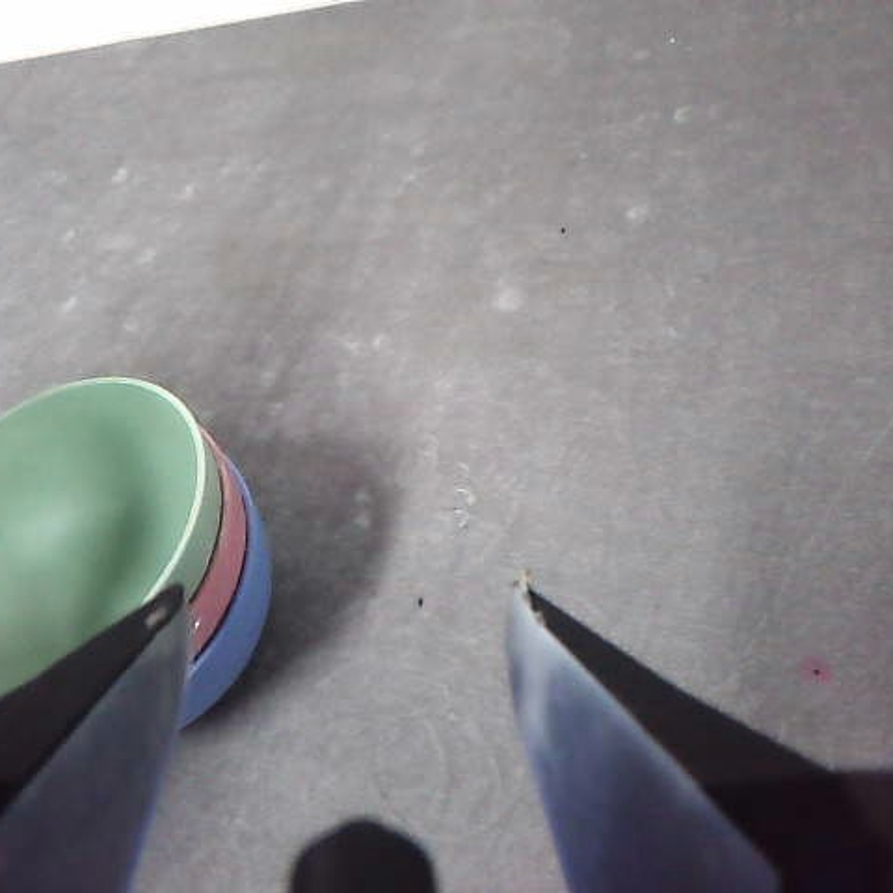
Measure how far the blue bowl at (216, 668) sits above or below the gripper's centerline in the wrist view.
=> Down by 137 mm.
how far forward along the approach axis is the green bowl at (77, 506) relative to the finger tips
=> Around 271 mm.
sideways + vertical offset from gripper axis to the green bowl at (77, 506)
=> Left by 138 mm and down by 111 mm.
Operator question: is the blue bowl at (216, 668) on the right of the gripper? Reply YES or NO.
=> NO.
